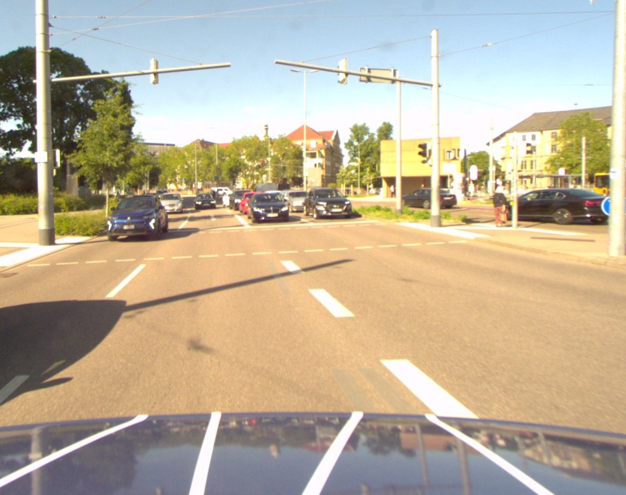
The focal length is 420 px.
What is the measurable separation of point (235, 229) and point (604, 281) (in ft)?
41.7

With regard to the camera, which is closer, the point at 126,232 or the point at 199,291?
the point at 199,291

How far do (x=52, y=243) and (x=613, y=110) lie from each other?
47.4ft

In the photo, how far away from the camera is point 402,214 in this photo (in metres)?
23.3

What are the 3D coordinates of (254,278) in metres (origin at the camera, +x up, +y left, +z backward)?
(-0.62, 1.24, -8.36)

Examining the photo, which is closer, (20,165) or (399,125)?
(399,125)

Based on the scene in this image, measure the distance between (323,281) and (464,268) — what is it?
3.10m

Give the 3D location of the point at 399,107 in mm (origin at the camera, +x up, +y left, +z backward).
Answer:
(7256, -4187, -22551)

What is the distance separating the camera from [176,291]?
23.8 ft

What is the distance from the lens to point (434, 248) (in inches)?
487

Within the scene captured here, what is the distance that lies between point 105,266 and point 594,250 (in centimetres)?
1139

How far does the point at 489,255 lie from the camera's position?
11300mm

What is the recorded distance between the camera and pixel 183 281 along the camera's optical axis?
8.14 m

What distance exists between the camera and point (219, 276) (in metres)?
8.59

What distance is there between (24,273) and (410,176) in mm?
52260

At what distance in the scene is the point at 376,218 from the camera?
20892mm

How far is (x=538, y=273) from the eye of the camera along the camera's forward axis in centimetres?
909

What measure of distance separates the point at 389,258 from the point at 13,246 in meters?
11.6

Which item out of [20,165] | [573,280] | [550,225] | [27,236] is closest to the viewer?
[573,280]

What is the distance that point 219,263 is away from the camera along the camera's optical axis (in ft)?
33.1

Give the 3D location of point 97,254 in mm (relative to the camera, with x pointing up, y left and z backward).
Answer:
(-267, 6444, -11472)

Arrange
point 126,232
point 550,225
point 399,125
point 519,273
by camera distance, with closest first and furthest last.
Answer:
point 519,273
point 126,232
point 550,225
point 399,125

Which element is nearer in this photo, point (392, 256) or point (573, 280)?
point (573, 280)
